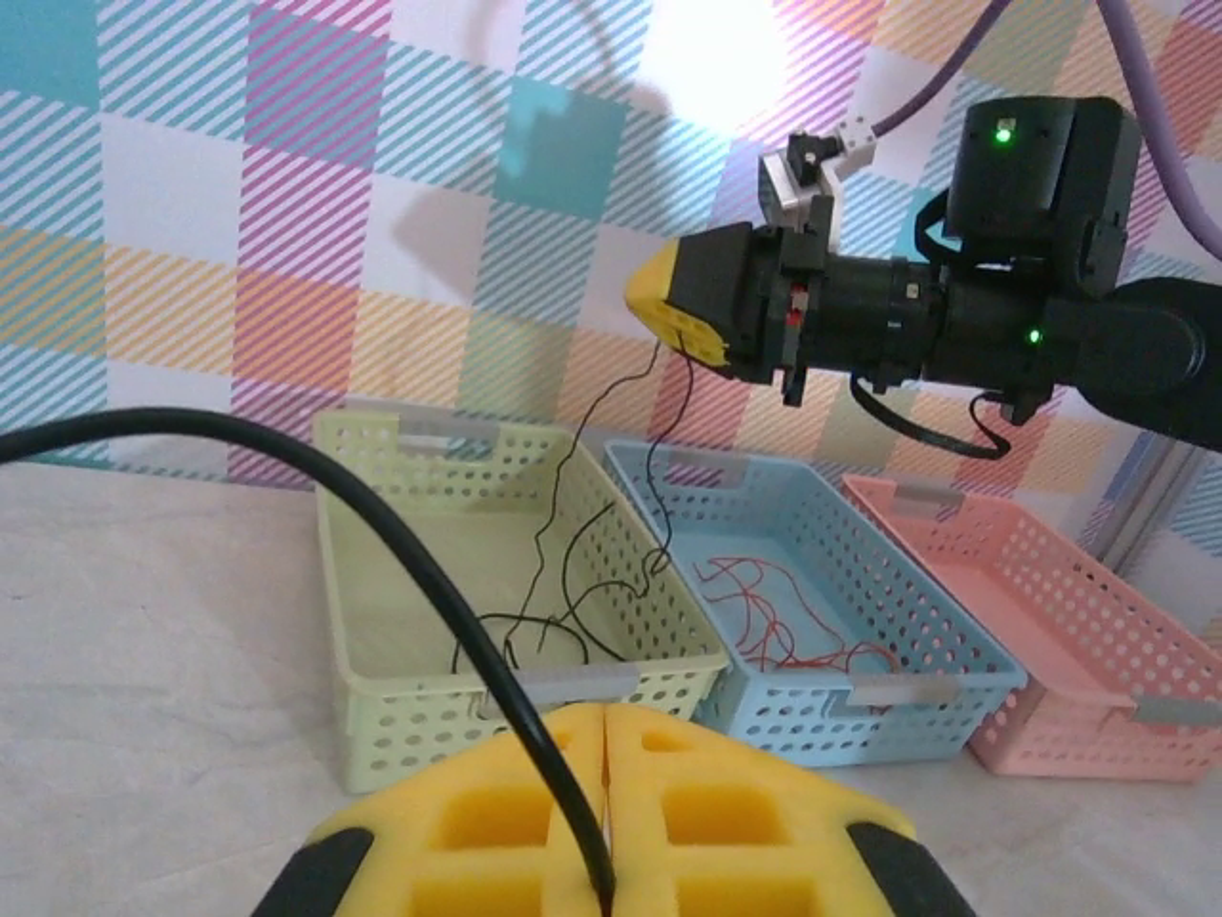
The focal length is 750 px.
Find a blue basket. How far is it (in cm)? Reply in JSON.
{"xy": [770, 511], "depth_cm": 70.8}
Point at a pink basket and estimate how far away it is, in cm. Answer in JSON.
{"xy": [1117, 702], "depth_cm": 46.2}
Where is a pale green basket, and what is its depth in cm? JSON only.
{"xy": [468, 482], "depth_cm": 61.8}
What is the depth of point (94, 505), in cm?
52.4
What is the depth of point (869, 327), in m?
0.345
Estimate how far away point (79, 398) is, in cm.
56.9
